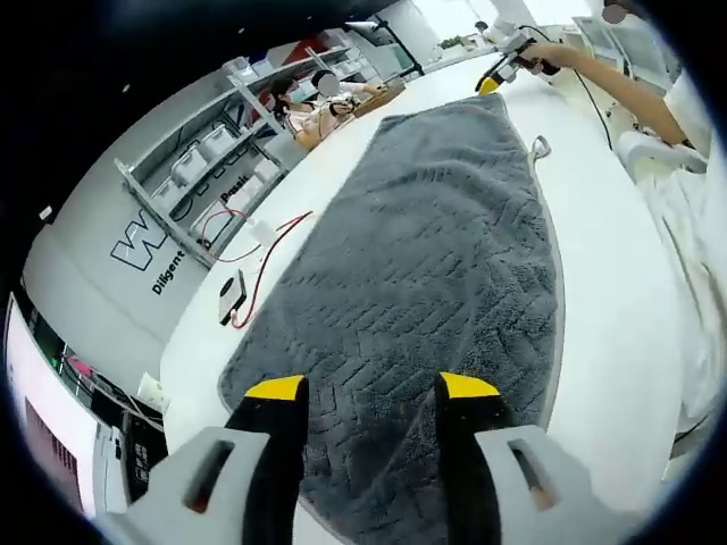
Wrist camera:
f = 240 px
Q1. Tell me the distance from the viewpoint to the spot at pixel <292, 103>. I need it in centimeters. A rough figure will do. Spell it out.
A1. One hundred twenty-eight centimetres.

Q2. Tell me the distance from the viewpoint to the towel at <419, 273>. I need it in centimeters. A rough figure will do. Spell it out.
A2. Nineteen centimetres.

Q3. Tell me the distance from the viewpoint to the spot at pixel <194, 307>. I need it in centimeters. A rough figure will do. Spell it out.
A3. Sixty-six centimetres.

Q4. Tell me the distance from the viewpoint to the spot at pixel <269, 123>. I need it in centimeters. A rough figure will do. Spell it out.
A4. Two hundred one centimetres.

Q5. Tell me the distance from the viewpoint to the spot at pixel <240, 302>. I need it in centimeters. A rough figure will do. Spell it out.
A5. Thirty-nine centimetres.

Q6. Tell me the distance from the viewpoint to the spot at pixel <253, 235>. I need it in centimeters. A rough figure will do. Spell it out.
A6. Forty-seven centimetres.

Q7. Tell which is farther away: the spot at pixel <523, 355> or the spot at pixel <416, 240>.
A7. The spot at pixel <416, 240>.

